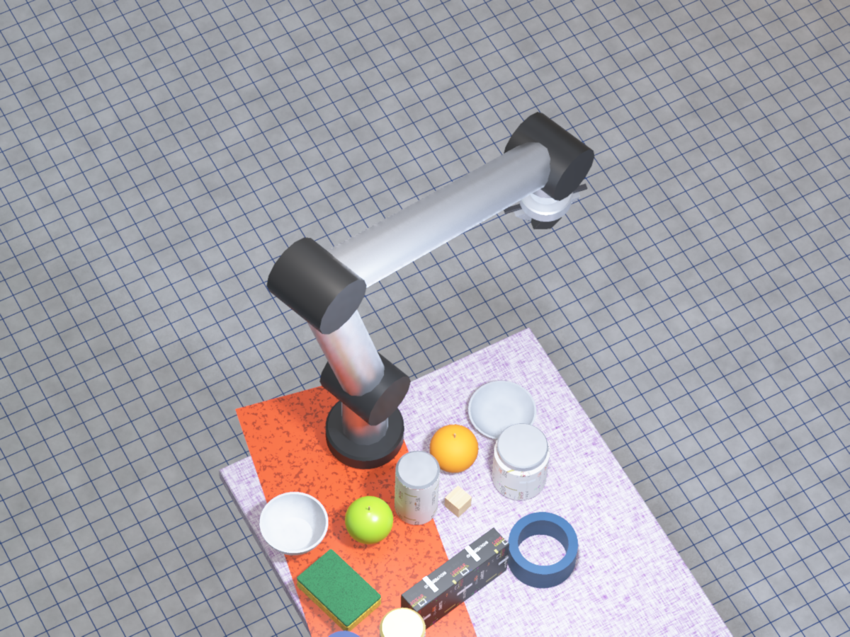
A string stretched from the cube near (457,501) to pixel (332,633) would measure 29 cm.
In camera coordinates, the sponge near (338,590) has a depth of 406 cm.
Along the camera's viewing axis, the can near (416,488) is 405 cm out.
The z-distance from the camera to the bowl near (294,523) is 415 cm.
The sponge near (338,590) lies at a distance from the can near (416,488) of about 19 cm.
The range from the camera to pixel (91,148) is 554 cm.
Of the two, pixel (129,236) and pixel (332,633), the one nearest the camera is pixel (332,633).
